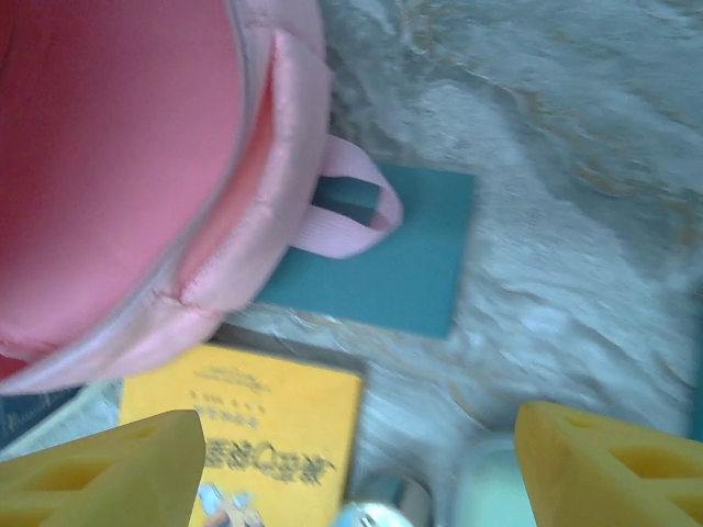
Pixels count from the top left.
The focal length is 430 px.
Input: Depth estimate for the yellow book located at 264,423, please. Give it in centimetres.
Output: 24.4 centimetres.
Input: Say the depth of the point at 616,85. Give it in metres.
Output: 0.233 metres.
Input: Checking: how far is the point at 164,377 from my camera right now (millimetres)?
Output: 255 millimetres.
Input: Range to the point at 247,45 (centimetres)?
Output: 17.2 centimetres.
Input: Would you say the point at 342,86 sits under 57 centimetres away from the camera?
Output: Yep.
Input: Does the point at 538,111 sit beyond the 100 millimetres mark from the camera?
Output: Yep.
